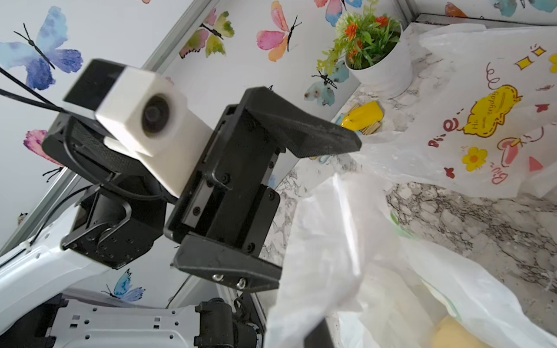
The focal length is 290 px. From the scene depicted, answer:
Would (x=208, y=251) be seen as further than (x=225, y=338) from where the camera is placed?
No

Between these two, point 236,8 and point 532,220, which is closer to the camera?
point 532,220

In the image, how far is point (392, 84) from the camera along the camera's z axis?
1.963 feet

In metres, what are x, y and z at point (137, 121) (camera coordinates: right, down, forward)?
(-0.058, -0.021, 0.123)

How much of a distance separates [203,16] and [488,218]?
22.55 inches

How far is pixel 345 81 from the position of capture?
0.777m

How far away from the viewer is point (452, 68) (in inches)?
22.33

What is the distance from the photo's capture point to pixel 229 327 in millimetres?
526

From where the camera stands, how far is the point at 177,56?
605 millimetres

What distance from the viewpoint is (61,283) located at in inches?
11.29

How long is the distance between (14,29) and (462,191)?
2.473 feet

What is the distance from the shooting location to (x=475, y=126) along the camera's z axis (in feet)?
1.363

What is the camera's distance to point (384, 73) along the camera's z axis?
569 millimetres

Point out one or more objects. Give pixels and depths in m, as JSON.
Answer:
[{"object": "doodle-print bag", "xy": [551, 99], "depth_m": 0.364}]

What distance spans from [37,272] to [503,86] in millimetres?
611

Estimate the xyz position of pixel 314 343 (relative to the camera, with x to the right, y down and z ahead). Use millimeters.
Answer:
(9, 39, 74)

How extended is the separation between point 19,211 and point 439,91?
2.850 ft

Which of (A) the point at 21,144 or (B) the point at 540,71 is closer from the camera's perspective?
(B) the point at 540,71
